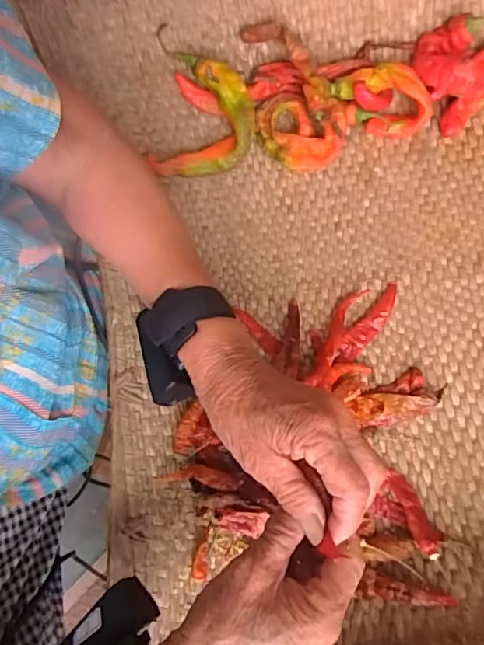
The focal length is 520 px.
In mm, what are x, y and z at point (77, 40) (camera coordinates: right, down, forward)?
(-147, -251, 460)

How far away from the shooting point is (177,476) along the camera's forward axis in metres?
0.41

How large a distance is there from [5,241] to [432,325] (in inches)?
13.58

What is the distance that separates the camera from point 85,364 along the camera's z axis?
1.333ft

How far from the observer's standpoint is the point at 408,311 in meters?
0.46

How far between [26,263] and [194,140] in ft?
0.78

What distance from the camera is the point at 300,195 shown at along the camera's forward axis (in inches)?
19.04

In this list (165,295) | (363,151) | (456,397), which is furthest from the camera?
(363,151)

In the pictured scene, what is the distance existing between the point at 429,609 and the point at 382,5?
0.51 m

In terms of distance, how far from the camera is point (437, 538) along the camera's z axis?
0.40 metres

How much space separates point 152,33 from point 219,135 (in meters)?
0.11

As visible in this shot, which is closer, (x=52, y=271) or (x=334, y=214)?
(x=52, y=271)

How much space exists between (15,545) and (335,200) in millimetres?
406

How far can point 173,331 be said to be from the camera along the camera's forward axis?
326mm

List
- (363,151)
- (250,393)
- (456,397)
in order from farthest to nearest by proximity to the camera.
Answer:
(363,151)
(456,397)
(250,393)

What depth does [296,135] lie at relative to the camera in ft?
1.55

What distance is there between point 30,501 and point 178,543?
0.14m

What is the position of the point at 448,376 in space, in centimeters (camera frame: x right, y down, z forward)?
(17.8, 4.7, 44.5)

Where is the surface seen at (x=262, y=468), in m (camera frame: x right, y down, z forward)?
(0.012, 0.085, 0.299)

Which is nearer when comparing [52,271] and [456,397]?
[52,271]

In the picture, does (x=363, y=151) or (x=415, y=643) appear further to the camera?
(x=363, y=151)

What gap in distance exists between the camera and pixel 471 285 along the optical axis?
45.8 cm

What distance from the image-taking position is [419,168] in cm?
48.6
